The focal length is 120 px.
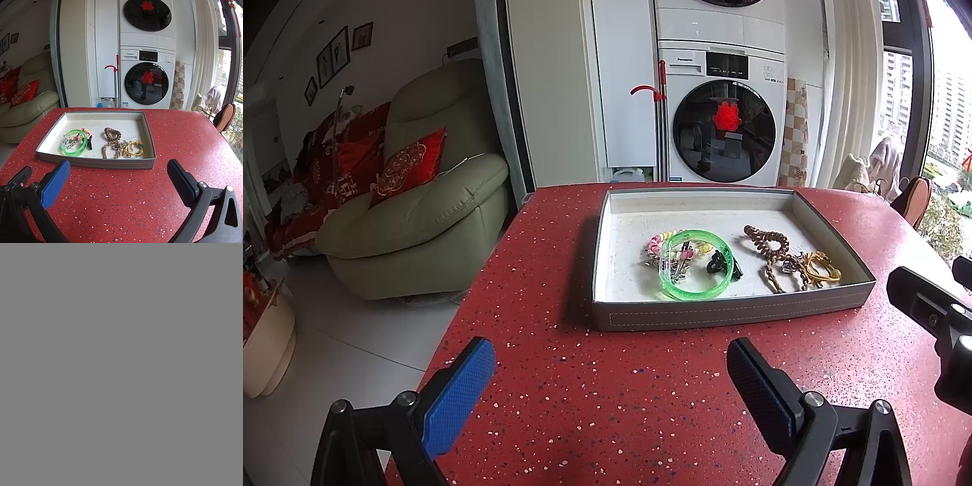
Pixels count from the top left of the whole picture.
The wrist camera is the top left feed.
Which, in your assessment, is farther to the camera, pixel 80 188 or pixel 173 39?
pixel 173 39

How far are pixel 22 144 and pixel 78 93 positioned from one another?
805 millimetres

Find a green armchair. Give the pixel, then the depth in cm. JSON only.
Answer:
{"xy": [24, 112], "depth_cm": 73.7}

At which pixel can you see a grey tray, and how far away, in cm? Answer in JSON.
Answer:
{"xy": [102, 165], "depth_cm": 23.2}

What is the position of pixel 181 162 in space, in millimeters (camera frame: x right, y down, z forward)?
(150, 101, 246)

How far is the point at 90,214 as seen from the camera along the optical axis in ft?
0.482

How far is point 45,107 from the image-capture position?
0.817m

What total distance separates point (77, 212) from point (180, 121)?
0.438m

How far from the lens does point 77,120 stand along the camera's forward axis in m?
0.409

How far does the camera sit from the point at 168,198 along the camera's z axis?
0.172 m

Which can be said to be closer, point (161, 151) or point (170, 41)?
point (161, 151)

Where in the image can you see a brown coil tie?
(113, 133)

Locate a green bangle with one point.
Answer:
(83, 148)

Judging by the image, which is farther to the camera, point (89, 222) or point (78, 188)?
point (78, 188)

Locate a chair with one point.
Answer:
(224, 117)

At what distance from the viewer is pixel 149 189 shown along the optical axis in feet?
0.638

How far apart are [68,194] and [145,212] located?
152mm

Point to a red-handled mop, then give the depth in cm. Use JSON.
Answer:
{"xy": [117, 60], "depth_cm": 93.1}

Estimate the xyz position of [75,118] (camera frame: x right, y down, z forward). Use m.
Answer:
(-0.172, -0.014, 0.409)

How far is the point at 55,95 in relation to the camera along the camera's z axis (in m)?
0.988

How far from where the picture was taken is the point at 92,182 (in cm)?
20.7

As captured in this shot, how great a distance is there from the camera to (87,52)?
0.818 m

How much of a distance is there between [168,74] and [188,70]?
15.58 inches
